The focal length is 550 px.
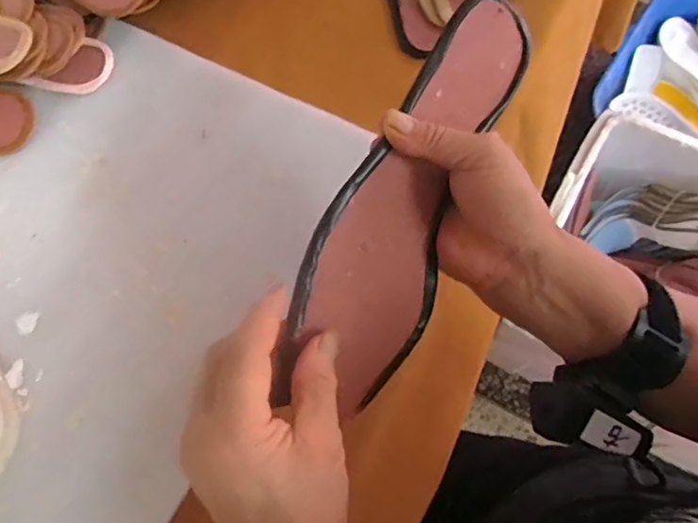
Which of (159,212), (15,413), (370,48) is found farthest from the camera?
(370,48)

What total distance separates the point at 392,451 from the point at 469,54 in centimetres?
31.7

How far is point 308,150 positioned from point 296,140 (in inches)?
0.55

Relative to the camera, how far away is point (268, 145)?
0.423 m

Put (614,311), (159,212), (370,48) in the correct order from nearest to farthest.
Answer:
(614,311)
(159,212)
(370,48)

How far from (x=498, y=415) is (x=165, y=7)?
2.835ft

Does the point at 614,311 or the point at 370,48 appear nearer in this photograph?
the point at 614,311

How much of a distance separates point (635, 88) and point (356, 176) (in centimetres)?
103.4

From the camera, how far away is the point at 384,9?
0.476m

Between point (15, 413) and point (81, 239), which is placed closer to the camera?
point (15, 413)

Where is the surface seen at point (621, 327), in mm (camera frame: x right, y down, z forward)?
(146, 35, 292)

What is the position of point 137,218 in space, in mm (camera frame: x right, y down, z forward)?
(-158, -33, 417)

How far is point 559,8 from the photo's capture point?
0.504 meters

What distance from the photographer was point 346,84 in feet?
1.555

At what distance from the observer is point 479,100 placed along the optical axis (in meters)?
0.303

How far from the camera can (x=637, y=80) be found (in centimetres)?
108.3

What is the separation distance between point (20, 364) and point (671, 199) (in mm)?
970

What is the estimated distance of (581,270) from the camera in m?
0.285

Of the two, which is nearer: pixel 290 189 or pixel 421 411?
pixel 290 189

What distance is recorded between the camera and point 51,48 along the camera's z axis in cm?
44.2

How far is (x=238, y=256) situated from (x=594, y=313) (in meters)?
0.238

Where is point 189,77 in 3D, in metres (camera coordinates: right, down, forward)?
(-0.133, -0.155, 0.456)

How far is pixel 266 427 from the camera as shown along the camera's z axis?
232 millimetres
